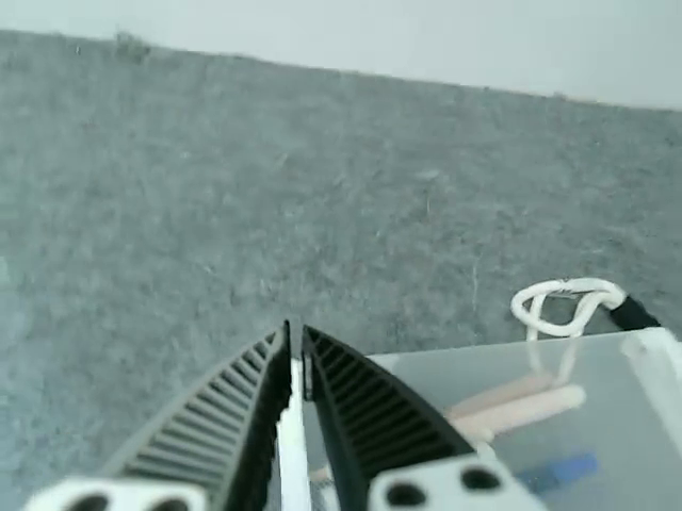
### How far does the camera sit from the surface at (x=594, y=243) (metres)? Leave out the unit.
0.373

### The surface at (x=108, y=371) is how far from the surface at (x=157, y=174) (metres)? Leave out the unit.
0.163

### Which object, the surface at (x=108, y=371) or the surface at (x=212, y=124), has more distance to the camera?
surface at (x=212, y=124)

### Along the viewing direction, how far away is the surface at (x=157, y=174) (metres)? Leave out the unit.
0.372

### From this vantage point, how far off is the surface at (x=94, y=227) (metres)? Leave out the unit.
0.335

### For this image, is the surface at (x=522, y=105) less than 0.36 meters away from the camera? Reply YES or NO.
NO

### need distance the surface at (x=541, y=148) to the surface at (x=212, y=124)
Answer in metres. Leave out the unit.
0.297

